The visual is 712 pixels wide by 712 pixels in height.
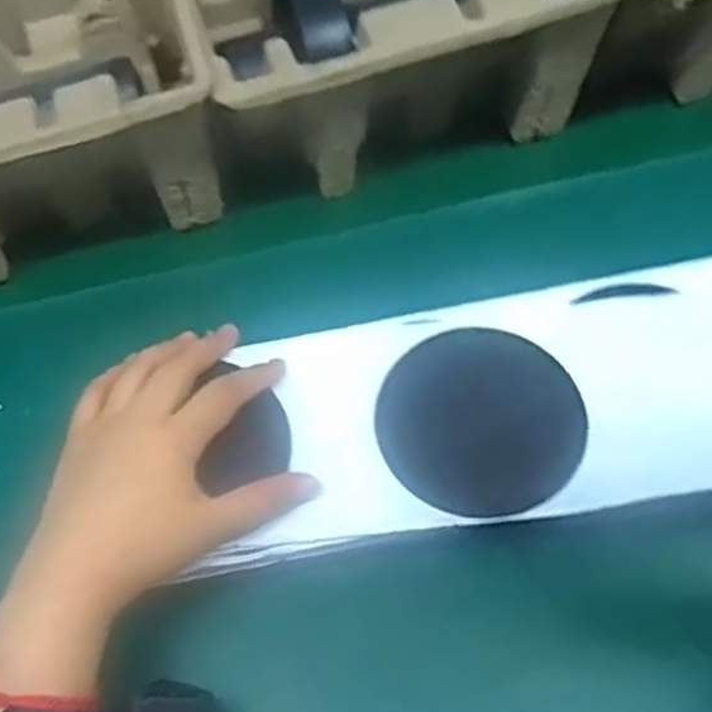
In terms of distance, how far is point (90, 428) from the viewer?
0.36 metres

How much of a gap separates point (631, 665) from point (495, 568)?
0.08 meters

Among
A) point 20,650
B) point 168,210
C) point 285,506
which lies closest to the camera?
point 20,650

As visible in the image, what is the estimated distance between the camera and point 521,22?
449mm

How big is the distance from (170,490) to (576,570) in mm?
227

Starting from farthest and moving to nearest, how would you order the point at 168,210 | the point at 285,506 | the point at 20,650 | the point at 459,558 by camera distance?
the point at 168,210
the point at 459,558
the point at 285,506
the point at 20,650

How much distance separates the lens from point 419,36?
0.45 m

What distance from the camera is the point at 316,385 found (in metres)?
0.41

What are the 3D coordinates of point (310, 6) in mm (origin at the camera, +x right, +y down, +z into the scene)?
(-27, -184, 459)

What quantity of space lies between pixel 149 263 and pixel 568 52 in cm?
26.7

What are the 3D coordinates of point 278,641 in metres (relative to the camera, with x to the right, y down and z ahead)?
(-0.039, 0.144, 0.399)

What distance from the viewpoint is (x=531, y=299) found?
0.42m

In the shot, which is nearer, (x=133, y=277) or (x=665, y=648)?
(x=665, y=648)

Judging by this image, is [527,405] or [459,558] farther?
[459,558]

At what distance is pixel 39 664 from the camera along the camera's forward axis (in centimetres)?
30.4

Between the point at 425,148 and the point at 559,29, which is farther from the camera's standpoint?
the point at 425,148

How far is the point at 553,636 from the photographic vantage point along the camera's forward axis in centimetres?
42.8

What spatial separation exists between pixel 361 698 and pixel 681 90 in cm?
41.7

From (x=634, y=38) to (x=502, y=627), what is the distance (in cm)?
34.4

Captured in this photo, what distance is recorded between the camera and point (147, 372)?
388 millimetres

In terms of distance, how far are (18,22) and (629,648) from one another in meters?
0.49

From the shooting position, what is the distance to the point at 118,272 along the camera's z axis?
0.50 m

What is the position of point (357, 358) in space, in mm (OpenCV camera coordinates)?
(-1, 2, 417)
